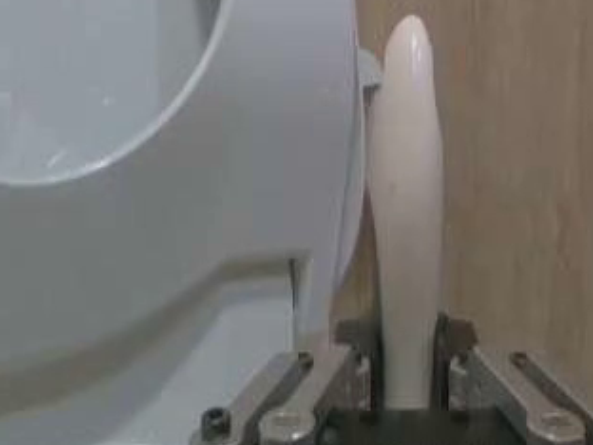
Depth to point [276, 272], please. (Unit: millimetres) Approximately 382 mm
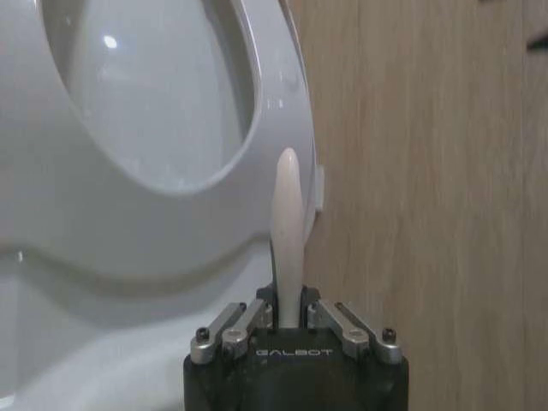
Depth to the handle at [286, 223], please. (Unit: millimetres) Approximately 169 mm
